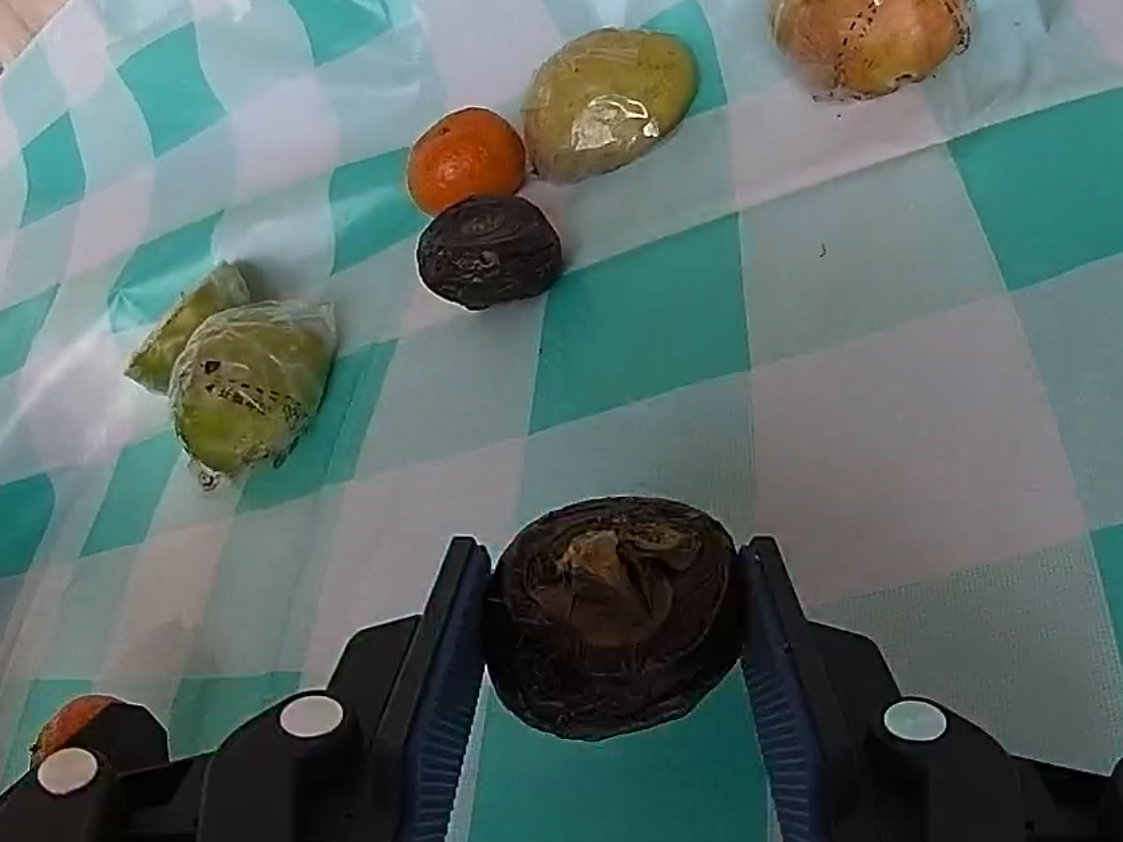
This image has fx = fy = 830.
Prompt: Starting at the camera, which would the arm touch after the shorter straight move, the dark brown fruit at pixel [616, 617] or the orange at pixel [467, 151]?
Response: The dark brown fruit

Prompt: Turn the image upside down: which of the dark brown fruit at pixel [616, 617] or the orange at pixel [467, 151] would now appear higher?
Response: The dark brown fruit

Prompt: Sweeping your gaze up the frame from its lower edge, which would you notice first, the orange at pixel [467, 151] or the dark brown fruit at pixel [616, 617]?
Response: The dark brown fruit

